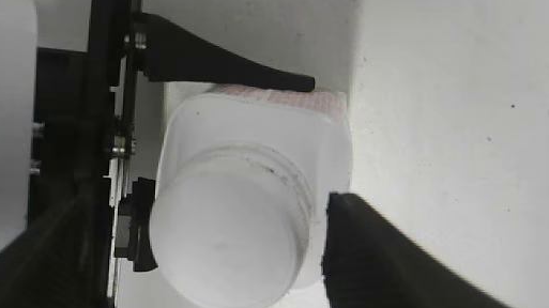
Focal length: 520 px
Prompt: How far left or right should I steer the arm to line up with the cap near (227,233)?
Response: 0.4 centimeters right to line up with the cap near (227,233).

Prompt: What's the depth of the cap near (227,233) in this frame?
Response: I'd estimate 12.1 centimeters.

